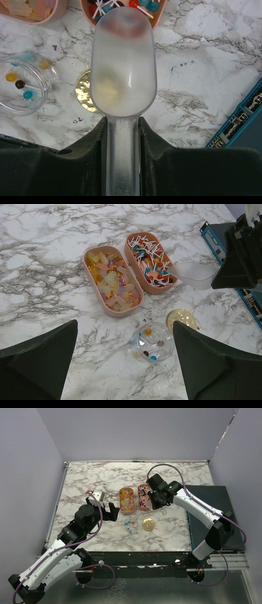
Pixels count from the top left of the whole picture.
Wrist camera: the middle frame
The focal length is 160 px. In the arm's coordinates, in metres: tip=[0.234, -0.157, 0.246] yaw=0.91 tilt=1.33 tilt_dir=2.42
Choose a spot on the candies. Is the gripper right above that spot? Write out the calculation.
Candies: pixel (114, 285)
Spot straight below the gripper: (106, 357)
Offset right in the image ~ 0.007 m
Offset up in the image ~ 0.167 m
Image right, in the arm's axes = (cos(yaw), sin(yaw)) = (cos(0.91), sin(0.91)) = (0.614, 0.790)
Image up, in the arm's axes = (-sin(yaw), cos(yaw)) = (-0.790, 0.614)
Move = offset right * image right + offset up * image up = 0.007 * (0.614, 0.790) + 0.167 * (-0.790, 0.614) = (-0.128, 0.108) m
Target = tip + move = (0.234, -0.157) + (-0.128, 0.108) = (0.106, -0.049) m
Distance to move = sqrt((-0.128)**2 + 0.108**2) = 0.167 m
Lined up (within 0.02 m)? 0.167 >= 0.02, so no
